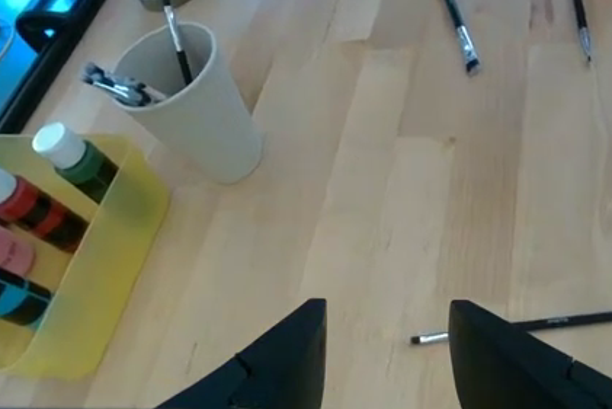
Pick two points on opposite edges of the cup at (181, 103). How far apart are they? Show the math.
True span ≈ 12.1 cm
Edge pixels: (147, 34), (221, 182)
Apparent span = sqrt((221 - 147)^2 + (182 - 34)^2) = 165 px
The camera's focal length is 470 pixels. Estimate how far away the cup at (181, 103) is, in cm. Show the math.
Distance = focal length * true span / apparent span = 470 * 12.1 / 165 = 34.5 cm
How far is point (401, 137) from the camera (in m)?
0.376
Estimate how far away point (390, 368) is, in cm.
29.3
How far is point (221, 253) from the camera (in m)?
0.368
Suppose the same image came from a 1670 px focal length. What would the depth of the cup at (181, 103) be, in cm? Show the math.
Distance = focal length * true span / apparent span = 1670 * 12.1 / 165 = 122.5 cm
